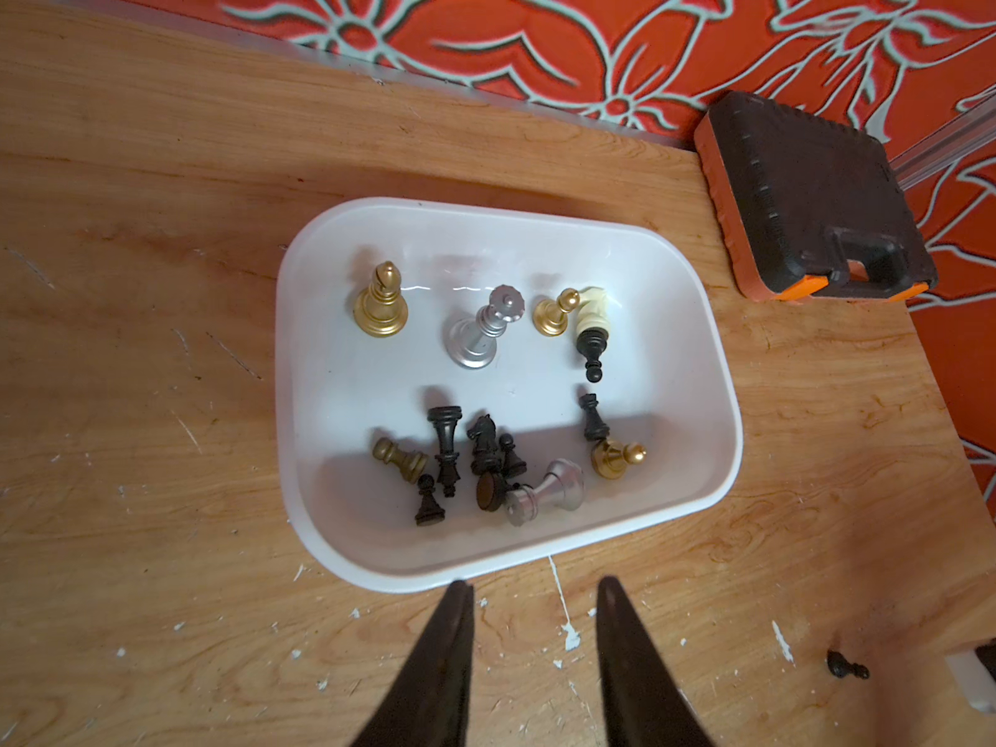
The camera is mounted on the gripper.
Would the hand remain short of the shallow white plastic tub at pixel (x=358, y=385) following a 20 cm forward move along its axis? no
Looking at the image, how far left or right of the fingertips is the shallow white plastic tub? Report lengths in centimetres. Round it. 10 cm left
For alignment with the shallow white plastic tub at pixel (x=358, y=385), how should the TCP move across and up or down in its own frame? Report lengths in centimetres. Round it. 10 cm left / 3 cm down
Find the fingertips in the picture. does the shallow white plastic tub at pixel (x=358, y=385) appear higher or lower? higher
